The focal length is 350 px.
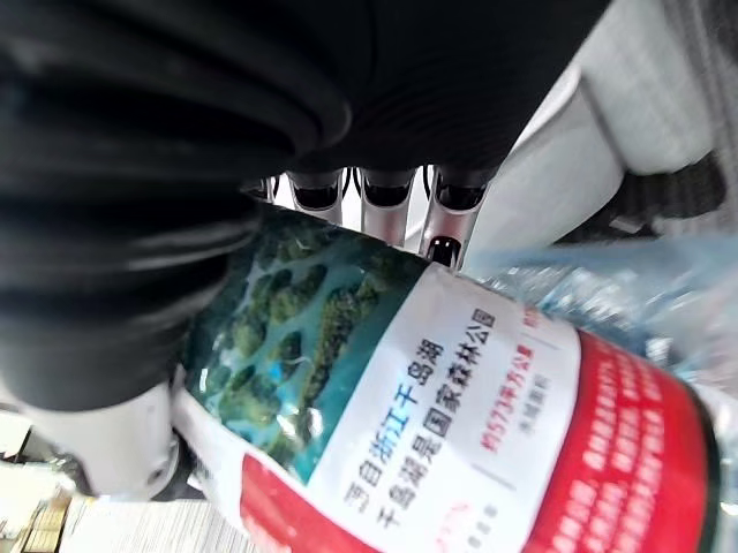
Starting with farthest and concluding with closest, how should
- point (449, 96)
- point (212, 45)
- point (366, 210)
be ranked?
point (366, 210), point (449, 96), point (212, 45)

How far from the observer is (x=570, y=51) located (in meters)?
0.058

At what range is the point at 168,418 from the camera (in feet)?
0.235

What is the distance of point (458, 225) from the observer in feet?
0.410

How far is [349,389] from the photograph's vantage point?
2.60 inches

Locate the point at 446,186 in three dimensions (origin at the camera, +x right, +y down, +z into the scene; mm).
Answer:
(28, -35, 113)

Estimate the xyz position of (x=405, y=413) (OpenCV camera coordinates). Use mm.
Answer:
(8, 22, 63)

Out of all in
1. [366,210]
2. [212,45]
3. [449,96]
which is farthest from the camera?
[366,210]

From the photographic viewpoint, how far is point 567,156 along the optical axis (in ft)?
0.856

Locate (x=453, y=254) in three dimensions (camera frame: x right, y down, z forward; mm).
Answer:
(36, -14, 132)

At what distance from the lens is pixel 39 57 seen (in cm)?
3.2

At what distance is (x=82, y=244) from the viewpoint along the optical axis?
42 mm

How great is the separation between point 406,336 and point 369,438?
0.066 ft

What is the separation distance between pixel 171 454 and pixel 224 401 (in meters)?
0.017

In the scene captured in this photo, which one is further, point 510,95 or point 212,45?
point 510,95

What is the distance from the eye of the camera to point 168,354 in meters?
0.061

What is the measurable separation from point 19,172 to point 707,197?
514mm

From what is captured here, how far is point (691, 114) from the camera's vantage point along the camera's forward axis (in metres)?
0.243

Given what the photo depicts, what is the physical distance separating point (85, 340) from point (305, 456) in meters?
0.040

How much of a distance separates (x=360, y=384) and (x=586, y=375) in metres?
0.044

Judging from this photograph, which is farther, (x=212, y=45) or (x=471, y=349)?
(x=471, y=349)

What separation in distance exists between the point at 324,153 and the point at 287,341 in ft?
0.138

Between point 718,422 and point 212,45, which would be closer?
point 212,45
